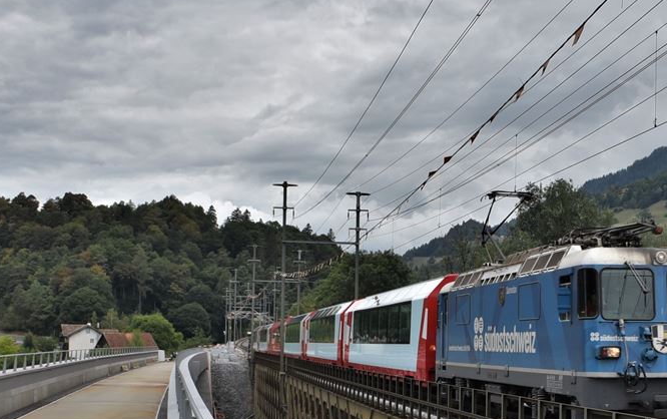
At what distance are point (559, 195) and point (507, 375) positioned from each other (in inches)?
2113

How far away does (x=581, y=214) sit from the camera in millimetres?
67972

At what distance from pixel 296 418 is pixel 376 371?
10795 millimetres

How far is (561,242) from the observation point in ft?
55.7

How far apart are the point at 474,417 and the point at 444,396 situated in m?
6.75

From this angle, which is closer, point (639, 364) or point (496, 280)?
point (639, 364)

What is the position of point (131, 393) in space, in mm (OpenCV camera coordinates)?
(-8237, 7511, 35982)

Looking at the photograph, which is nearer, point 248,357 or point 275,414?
point 275,414

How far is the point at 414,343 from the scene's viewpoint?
25.0 meters

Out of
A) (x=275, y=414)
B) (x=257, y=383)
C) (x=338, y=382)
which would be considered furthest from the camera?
(x=257, y=383)

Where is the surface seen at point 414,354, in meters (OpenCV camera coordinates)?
(2.29, 4.11, 24.99)

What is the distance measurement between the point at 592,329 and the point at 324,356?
27550 millimetres

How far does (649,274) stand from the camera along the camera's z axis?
1468 centimetres

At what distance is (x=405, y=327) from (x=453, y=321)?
15.1 ft

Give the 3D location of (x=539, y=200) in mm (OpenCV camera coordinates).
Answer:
(16130, -625, 69877)

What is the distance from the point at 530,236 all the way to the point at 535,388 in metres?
54.9

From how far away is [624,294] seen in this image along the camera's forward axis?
1447cm

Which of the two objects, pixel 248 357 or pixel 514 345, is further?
pixel 248 357

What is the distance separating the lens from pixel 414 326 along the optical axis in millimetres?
24972

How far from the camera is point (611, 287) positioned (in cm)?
1444

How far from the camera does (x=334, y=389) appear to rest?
30851 millimetres

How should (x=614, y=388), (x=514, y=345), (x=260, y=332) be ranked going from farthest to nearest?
(x=260, y=332)
(x=514, y=345)
(x=614, y=388)

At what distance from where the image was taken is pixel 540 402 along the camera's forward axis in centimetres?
1303
